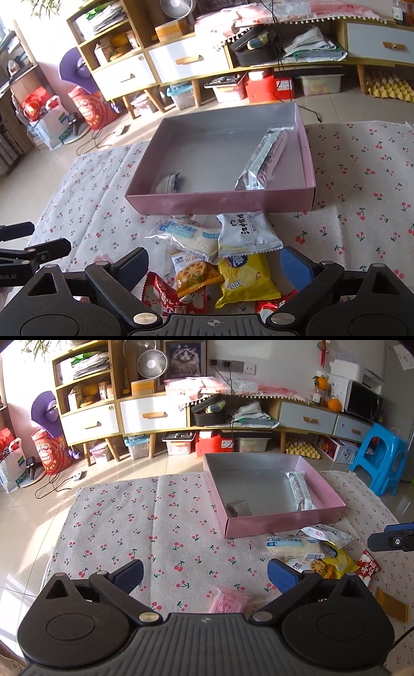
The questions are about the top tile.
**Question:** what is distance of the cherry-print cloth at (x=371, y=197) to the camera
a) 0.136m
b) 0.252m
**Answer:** b) 0.252m

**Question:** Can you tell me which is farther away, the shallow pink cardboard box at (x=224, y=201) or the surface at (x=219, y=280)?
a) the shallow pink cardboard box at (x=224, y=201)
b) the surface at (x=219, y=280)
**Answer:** a) the shallow pink cardboard box at (x=224, y=201)

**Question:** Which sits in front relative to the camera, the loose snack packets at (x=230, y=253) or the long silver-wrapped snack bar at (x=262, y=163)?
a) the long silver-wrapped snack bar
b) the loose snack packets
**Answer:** b) the loose snack packets

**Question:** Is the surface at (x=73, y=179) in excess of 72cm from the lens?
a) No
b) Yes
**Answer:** a) No

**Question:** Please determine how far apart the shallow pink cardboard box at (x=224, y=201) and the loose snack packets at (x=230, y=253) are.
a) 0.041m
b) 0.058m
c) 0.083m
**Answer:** c) 0.083m

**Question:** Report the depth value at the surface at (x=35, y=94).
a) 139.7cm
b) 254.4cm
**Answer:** a) 139.7cm

